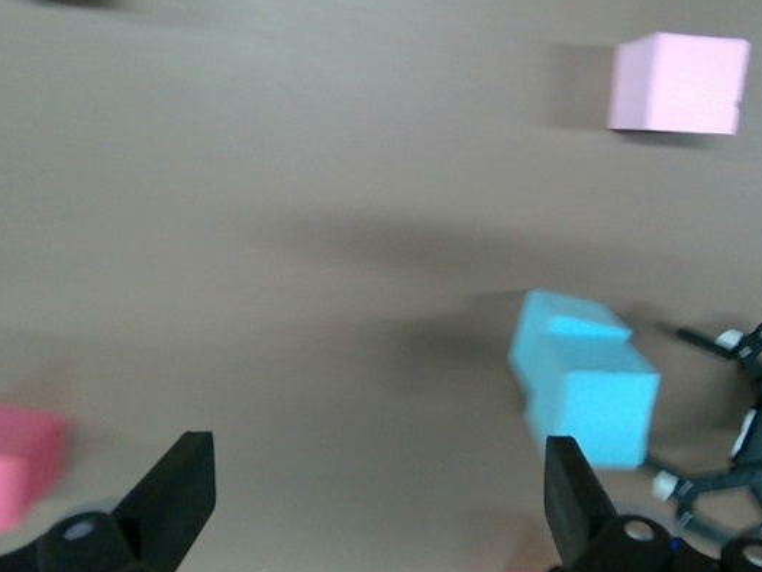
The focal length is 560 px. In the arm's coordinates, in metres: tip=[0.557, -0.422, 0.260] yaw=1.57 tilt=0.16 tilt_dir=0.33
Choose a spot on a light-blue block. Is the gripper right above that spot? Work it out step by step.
Light-blue block: pixel (555, 322)
Where the gripper would land: (384, 232)
Gap right in the picture ≈ 0.117 m
Gap up in the picture ≈ -0.054 m
Picture right, in the arm's axes = (cos(yaw), sin(yaw)) = (cos(1.57), sin(1.57)) = (0.001, 1.000)
Picture up, in the arm's axes = (-sin(yaw), cos(yaw)) = (-1.000, 0.001)
Move = gap right × picture right + gap up × picture up = 0.117 × (0.001, 1.000) + (-0.054) × (-1.000, 0.001) = (0.054, 0.117) m
New position = tip + move = (0.557, -0.422) + (0.054, 0.117) = (0.611, -0.305) m
Distance to move = √(0.054² + 0.117²) = 0.129 m
Lined up (within 0.02 m)? 0.129 ≥ 0.02, so no
